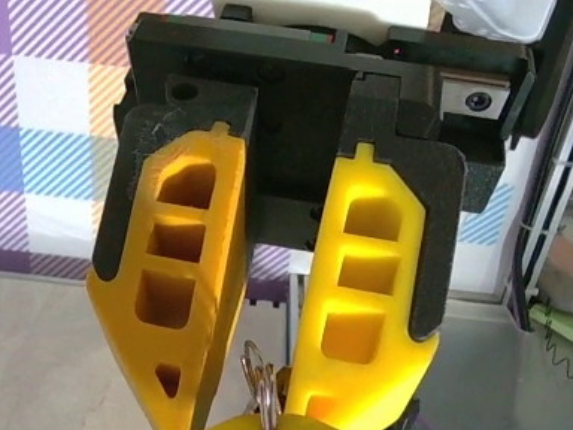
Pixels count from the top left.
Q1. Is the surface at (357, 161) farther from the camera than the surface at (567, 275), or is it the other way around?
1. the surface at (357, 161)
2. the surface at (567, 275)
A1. 2. the surface at (567, 275)

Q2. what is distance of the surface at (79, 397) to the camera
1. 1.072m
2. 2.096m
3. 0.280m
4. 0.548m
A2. 4. 0.548m

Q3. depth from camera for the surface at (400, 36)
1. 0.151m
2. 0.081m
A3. 1. 0.151m

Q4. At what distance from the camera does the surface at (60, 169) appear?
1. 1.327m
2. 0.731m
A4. 2. 0.731m

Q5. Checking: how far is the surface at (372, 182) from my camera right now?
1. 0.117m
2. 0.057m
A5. 1. 0.117m

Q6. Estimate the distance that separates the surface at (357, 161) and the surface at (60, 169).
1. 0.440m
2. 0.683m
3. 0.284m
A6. 2. 0.683m

